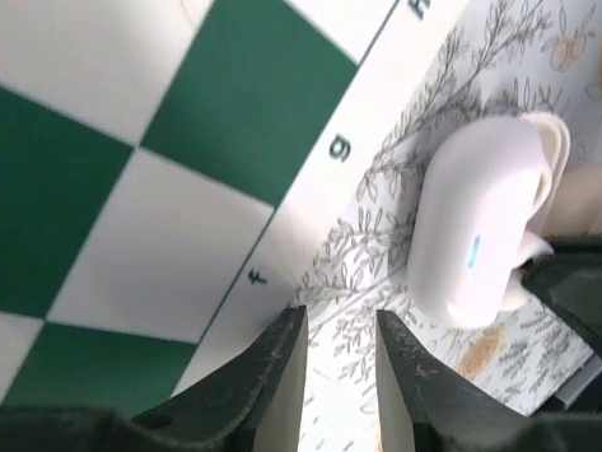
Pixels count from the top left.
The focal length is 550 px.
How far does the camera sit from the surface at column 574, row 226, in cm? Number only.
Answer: 18.8
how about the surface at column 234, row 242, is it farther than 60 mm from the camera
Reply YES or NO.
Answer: YES.
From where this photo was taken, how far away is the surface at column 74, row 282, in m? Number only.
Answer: 0.106
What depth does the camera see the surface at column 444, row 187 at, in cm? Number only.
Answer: 14.3
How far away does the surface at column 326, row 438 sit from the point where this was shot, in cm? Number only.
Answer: 19.1
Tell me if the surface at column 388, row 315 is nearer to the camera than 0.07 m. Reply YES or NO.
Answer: NO.
